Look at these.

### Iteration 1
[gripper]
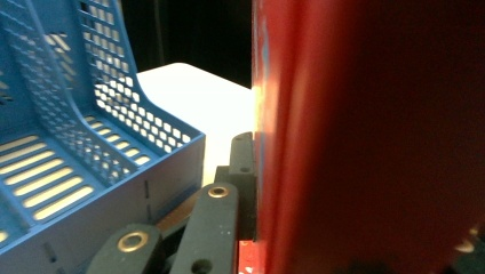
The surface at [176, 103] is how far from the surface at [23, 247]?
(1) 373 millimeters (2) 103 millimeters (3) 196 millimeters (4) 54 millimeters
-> 1
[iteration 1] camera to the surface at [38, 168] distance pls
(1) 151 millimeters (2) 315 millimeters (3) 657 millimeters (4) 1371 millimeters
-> 2
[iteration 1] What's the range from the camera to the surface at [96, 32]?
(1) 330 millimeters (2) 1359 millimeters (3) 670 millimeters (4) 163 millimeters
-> 1

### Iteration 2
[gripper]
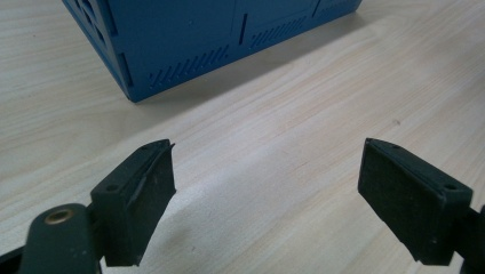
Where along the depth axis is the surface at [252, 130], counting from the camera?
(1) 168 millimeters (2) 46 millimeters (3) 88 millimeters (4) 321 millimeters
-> 1
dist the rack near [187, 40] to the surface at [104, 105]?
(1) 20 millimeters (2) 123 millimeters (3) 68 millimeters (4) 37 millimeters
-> 3
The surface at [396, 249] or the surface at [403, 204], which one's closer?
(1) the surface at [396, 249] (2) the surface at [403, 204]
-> 2
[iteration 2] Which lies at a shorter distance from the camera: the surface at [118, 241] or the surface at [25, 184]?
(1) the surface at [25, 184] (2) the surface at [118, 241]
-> 2
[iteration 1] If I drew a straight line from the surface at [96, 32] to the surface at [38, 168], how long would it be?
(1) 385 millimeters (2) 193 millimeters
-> 2
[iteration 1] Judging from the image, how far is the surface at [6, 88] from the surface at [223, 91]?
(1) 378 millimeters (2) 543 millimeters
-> 1
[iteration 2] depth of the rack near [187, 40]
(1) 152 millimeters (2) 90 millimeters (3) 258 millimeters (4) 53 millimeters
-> 1
